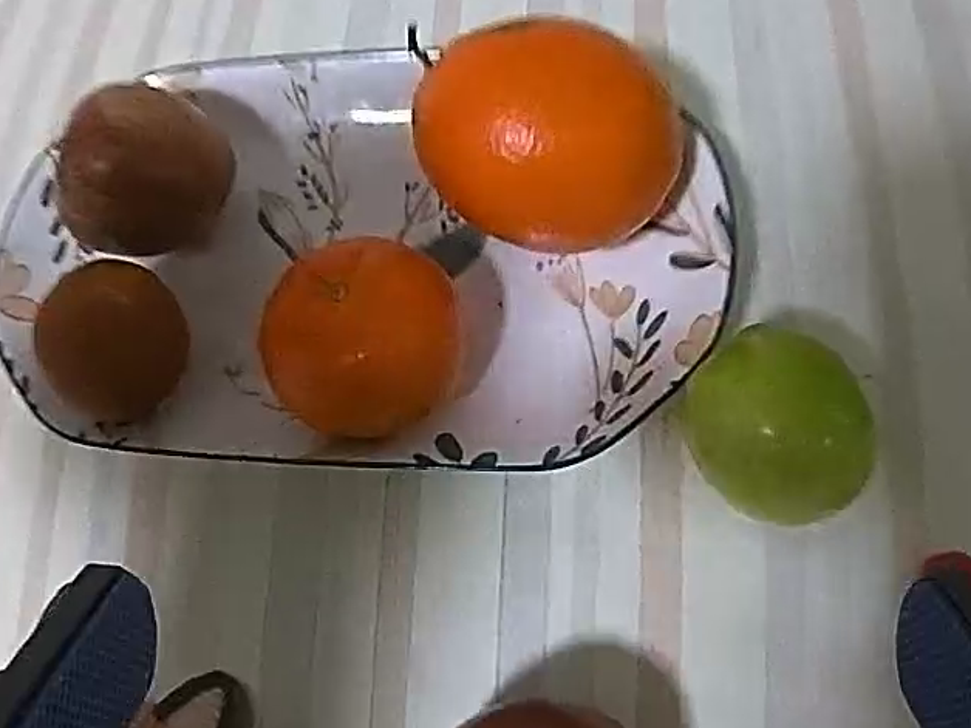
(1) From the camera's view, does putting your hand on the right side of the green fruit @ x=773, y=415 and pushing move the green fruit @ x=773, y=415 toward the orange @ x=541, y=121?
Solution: yes
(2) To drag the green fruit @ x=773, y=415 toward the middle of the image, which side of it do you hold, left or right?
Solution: left
